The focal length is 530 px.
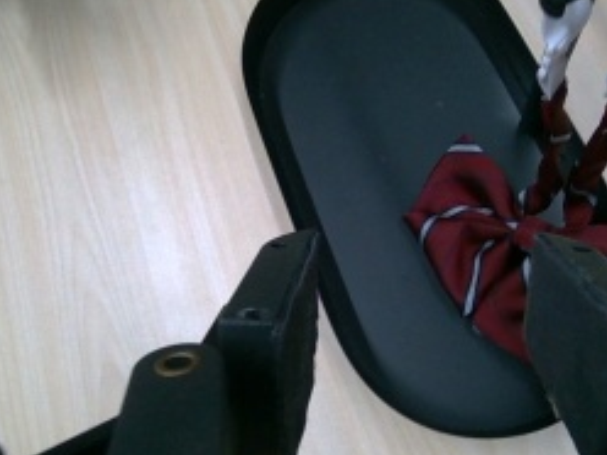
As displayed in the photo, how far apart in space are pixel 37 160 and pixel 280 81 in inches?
6.39

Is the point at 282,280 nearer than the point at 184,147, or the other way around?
the point at 282,280

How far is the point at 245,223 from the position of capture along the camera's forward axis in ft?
1.05

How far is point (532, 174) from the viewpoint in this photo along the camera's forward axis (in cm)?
28.8

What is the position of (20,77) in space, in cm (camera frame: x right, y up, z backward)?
(-18.8, 10.1, -38.5)

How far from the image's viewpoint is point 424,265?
11.31 inches

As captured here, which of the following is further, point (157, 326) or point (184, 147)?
point (184, 147)

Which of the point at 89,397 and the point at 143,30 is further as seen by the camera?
the point at 143,30

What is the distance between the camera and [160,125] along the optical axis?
0.35 meters

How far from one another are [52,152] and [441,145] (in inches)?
9.67

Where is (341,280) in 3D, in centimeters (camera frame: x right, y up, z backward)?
(2.2, -2.9, -29.5)

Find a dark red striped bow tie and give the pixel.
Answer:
(478, 238)

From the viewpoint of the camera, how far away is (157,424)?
0.06 metres

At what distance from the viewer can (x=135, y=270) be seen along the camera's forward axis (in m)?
0.33

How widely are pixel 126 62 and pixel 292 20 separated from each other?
0.376 ft

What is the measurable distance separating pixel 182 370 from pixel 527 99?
285 millimetres

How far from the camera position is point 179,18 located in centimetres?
37.3

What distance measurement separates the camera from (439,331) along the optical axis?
27.6 cm
